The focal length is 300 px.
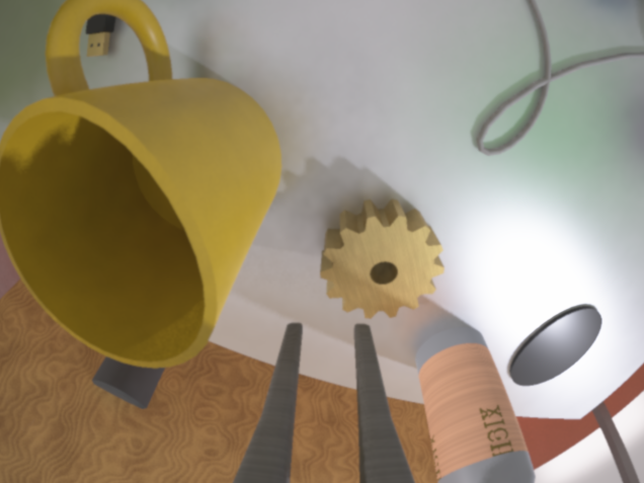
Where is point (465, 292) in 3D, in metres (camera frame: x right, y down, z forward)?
(0.086, 0.031, 0.168)

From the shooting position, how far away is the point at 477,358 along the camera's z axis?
0.158 m

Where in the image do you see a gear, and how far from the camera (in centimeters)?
(376, 248), 13.3 centimeters

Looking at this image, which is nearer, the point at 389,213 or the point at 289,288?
the point at 389,213

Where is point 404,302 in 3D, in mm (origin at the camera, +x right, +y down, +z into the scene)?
(42, 31, 148)

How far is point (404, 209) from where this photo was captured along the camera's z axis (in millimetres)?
143

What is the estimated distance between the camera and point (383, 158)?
13.2 centimetres

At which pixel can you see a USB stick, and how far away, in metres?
[99, 33], 0.094 metres

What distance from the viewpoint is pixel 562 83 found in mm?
103

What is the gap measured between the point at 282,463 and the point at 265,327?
121 mm

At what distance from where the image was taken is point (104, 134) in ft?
0.320

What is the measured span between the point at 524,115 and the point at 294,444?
1.170 feet

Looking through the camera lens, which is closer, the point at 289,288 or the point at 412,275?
the point at 412,275

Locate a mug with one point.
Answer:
[113,210]

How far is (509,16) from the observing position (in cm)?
9.2

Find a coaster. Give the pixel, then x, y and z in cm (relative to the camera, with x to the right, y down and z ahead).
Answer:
(556, 346), at (19.7, 8.8, 19.1)

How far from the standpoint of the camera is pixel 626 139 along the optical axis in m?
0.110

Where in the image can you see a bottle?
(470, 412)

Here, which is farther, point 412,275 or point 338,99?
point 412,275

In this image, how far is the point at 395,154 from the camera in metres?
0.130

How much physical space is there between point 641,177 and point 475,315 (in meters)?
0.158

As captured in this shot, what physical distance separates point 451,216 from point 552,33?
0.366 feet
